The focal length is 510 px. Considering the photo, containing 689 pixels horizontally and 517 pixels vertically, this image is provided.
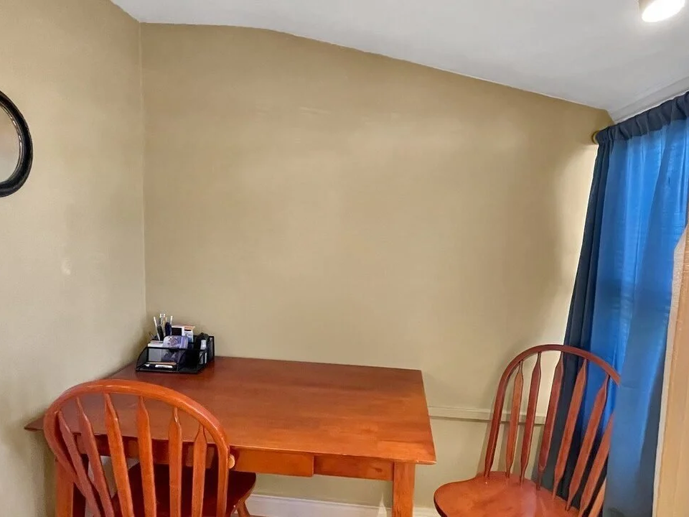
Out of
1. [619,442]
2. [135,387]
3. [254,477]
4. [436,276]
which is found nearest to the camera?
[135,387]

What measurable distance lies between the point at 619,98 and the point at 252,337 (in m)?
1.76

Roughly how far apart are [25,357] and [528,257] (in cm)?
185

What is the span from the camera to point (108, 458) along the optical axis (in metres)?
2.06

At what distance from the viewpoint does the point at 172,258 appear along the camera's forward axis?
226 cm

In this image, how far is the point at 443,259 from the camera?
84.6 inches

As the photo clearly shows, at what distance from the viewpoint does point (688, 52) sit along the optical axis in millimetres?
1352

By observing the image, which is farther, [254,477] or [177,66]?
[177,66]

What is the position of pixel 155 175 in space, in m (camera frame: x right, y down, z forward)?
(-0.81, -0.36, 2.24)

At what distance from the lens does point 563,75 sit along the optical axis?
179 centimetres

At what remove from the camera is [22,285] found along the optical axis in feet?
5.22

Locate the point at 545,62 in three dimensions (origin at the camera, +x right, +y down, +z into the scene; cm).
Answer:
(69, -67, 171)

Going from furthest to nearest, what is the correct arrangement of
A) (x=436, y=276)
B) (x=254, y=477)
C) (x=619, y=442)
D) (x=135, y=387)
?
(x=436, y=276) → (x=254, y=477) → (x=619, y=442) → (x=135, y=387)

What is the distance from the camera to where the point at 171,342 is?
2.16m

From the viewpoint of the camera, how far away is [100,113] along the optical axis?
6.41 ft

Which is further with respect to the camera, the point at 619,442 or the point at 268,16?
the point at 268,16

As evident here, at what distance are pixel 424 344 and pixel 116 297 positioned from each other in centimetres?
128

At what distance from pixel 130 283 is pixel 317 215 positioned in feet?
2.74

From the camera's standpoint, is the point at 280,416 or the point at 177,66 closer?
the point at 280,416

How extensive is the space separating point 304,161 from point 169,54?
2.38ft

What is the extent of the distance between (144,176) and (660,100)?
2.01 m

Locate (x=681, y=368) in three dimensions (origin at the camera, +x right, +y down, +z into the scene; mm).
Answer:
(839, 274, 1229)

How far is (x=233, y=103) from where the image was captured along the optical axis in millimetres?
2180
